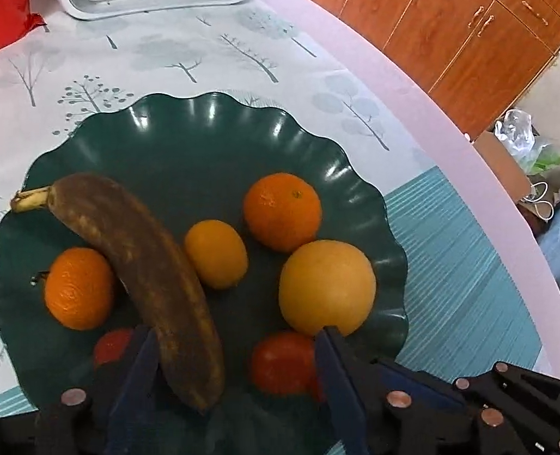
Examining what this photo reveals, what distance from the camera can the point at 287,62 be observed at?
0.322 meters

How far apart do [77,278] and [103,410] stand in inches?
3.22

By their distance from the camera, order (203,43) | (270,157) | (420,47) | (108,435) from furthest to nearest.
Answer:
(420,47) > (203,43) > (270,157) > (108,435)

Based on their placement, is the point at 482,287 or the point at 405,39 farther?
the point at 405,39

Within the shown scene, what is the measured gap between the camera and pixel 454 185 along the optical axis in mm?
315

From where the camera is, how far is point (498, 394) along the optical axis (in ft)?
0.372

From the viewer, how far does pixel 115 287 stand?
0.144 meters

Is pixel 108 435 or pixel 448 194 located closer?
pixel 108 435

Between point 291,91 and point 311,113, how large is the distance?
31 mm

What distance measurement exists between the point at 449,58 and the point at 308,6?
1.302 metres

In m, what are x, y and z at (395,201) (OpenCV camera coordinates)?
(0.097, -0.022, 0.270)

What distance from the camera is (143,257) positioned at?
0.467 feet

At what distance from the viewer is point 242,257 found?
166 mm

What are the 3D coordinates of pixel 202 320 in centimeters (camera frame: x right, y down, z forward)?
(-3.4, 4.1, 14.0)

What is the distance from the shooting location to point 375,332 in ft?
0.607

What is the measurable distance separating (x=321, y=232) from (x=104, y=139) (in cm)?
15.2

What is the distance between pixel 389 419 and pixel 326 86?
31.4 centimetres

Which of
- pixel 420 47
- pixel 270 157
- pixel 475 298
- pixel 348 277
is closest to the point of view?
pixel 348 277

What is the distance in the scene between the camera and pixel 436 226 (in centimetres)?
27.4

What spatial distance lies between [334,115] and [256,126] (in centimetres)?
10.2

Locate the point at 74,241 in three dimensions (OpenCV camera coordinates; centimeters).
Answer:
(-11.2, 0.7, 15.8)

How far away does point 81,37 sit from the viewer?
0.860 ft

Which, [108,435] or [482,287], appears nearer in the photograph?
[108,435]
